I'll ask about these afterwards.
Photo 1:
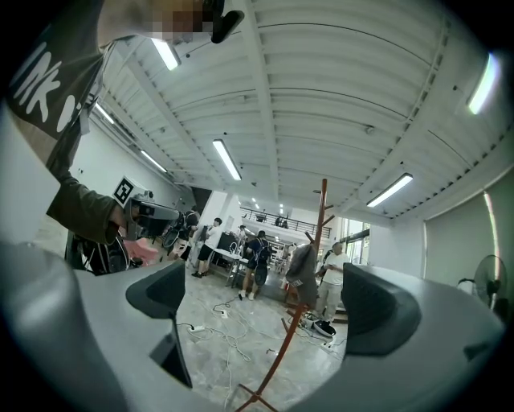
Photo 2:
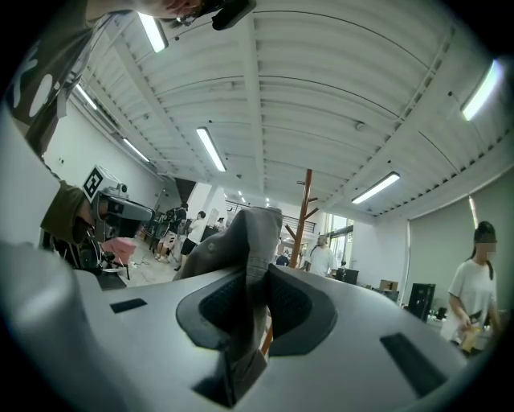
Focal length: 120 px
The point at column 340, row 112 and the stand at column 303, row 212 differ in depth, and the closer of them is the stand at column 303, row 212.
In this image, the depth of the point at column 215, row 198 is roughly three hundred seventy-nine centimetres.
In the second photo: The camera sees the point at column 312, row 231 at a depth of five hundred thirty centimetres.
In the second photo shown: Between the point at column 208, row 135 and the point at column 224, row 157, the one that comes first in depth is the point at column 208, row 135.
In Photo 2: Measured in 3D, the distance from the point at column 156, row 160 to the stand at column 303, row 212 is four hundred ninety-one centimetres.
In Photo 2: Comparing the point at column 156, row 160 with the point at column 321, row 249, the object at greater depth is the point at column 156, row 160.
